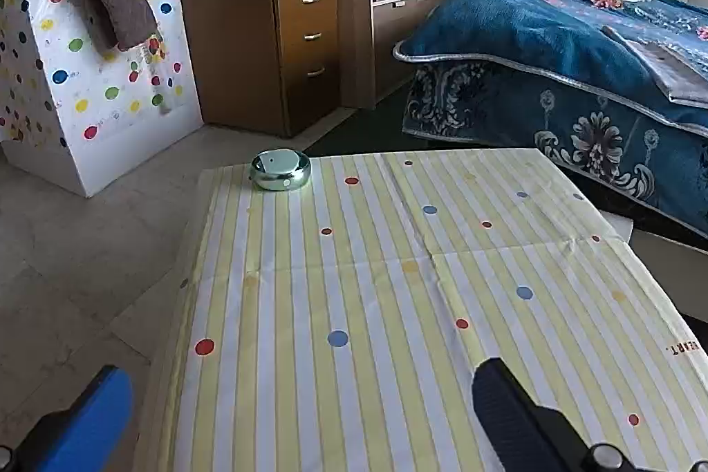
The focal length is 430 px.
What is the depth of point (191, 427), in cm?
24.9
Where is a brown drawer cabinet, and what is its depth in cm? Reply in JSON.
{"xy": [274, 49], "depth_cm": 130.0}
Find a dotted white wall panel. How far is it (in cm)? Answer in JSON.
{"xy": [81, 77], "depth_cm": 114.4}
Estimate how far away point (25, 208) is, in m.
1.359
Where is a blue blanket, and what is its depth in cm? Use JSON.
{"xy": [602, 72], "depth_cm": 45.1}
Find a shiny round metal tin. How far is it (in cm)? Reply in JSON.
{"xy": [279, 171], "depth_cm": 45.3}
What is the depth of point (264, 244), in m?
0.389
